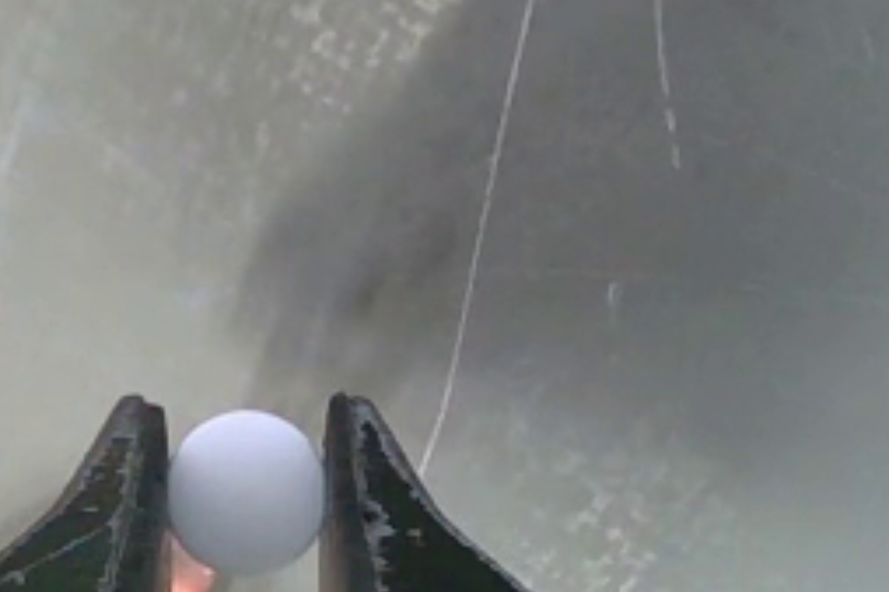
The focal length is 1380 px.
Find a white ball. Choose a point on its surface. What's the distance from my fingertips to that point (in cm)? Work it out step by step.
Where the fingertips would meet: at (259, 425), depth: about 14.9 cm
White ball: at (243, 471), depth: about 12.8 cm
Ahead = object depth - fingertip depth = 12.8 - 14.9 = -2.1 cm
Right of the fingertips: about -0.1 cm
Down from the fingertips: about 0.1 cm
Distance = sqrt(ahead^2 + right^2 + down^2) = sqrt((-2.1)^2 + (-0.1)^2 + 0.1^2) = 2.1 cm
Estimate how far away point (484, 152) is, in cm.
14.3
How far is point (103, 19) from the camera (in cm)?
15.2
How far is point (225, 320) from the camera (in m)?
0.17
